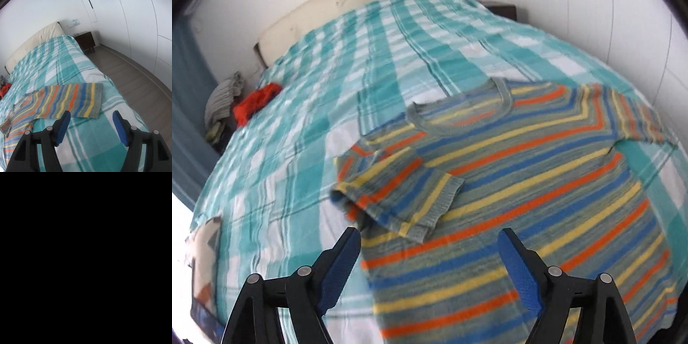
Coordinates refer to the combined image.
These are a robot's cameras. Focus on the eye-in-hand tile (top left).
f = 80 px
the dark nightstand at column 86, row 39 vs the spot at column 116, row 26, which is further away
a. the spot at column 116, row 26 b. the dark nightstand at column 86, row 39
b.
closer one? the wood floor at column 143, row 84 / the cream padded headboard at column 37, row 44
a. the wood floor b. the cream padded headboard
a.
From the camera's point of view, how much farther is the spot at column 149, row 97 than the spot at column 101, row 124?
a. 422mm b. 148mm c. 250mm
a.
